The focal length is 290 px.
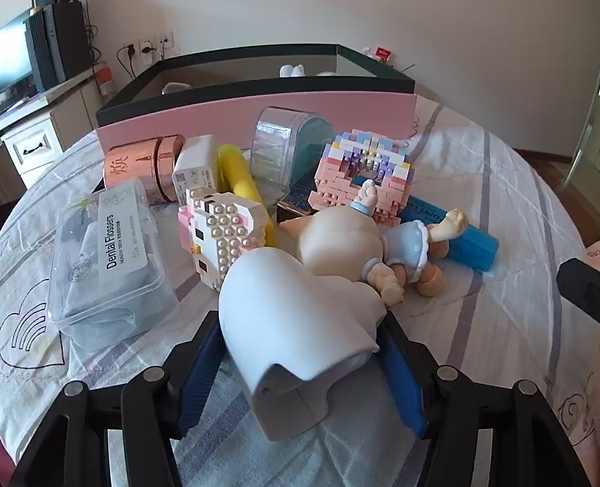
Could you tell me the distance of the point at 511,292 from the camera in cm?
12.8

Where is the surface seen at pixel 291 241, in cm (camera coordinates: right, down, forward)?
(-0.4, -0.1, 13.5)

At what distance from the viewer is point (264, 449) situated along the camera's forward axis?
8.3cm

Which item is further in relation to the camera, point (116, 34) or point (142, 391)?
point (116, 34)

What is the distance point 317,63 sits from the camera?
1.276 feet

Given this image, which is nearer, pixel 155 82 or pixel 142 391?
pixel 142 391

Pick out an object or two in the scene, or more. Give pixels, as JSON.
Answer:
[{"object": "blue marker", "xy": [463, 240]}]

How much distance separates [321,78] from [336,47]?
247 mm

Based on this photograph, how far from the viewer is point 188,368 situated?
7.6 cm

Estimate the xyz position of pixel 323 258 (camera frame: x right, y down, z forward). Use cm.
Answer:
(0.9, 0.6, 11.5)

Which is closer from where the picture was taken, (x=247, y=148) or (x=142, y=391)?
(x=142, y=391)

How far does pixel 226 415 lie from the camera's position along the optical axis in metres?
0.091

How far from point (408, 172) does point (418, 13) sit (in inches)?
63.26

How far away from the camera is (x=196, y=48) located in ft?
3.533

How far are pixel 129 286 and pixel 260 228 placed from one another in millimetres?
58

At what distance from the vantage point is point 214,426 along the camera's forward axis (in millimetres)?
88

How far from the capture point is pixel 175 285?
0.440 ft

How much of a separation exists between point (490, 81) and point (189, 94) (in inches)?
80.12
